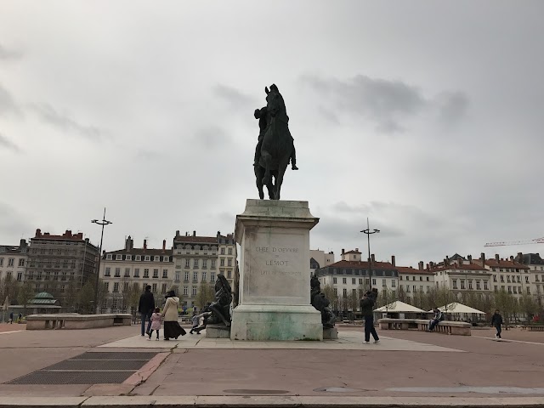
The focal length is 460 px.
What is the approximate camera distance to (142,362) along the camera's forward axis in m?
8.64

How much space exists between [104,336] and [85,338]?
173 cm

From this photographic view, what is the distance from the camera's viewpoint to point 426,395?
5891 millimetres

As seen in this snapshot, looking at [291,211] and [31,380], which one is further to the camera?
[291,211]

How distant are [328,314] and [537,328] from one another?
40.4 metres

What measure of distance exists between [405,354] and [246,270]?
17.2ft

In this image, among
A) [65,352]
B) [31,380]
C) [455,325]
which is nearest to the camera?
[31,380]

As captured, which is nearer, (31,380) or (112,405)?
(112,405)

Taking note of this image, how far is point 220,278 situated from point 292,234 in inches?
123

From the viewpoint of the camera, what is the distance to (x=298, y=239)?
14.4 meters

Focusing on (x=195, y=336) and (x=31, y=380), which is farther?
(x=195, y=336)

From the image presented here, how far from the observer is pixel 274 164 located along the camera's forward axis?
15.9 meters

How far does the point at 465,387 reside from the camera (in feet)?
21.7

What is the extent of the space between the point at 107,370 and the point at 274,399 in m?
3.66

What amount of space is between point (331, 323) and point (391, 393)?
9198mm

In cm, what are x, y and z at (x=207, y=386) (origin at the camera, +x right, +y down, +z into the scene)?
(-88, 251, 627)

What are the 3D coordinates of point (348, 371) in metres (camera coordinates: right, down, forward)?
(1.33, 2.93, 8.00)

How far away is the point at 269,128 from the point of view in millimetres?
15742

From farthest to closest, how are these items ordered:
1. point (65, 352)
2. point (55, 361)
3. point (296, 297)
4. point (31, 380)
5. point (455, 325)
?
point (455, 325) → point (296, 297) → point (65, 352) → point (55, 361) → point (31, 380)

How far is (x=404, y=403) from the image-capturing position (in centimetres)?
534

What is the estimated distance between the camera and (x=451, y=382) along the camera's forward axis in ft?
23.2

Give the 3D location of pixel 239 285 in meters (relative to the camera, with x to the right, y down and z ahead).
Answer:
(-1.14, 2.83, 15.91)

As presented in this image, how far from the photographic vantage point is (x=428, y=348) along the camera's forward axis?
1321 centimetres
